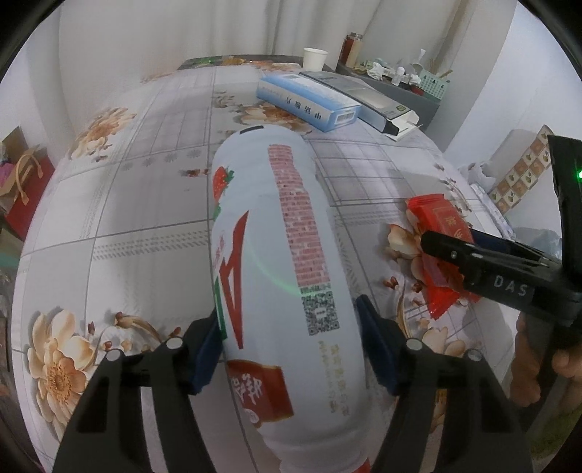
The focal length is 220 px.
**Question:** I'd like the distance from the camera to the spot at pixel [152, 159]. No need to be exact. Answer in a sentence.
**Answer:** The range from the camera to the spot at pixel [152, 159] is 175mm.

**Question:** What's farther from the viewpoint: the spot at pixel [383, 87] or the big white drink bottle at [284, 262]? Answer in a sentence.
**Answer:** As for the spot at pixel [383, 87] and the big white drink bottle at [284, 262], the farther away is the spot at pixel [383, 87].

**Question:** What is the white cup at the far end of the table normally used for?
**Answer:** It is normally used for holding a drink.

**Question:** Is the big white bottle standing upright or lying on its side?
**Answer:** Lying on its side

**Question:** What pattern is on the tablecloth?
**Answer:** Large flowers and a grid of lines

